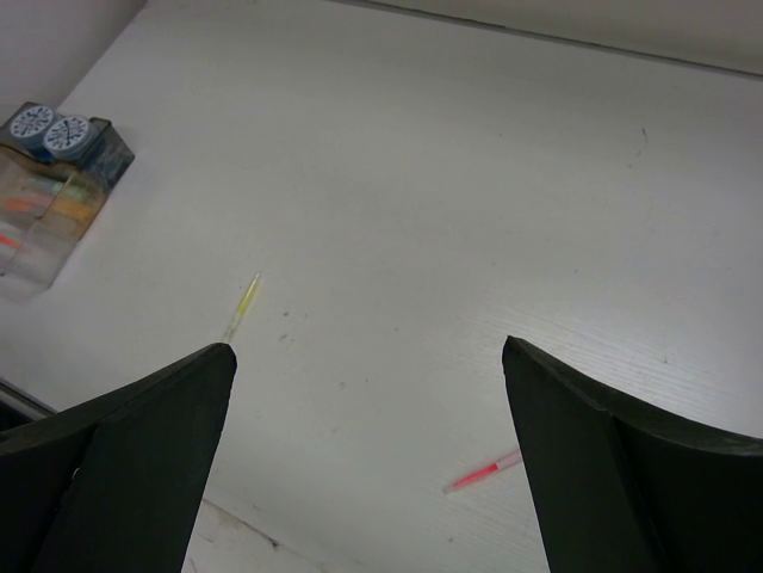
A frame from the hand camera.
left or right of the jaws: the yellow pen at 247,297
left
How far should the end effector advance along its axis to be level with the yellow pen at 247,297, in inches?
10.5 inches
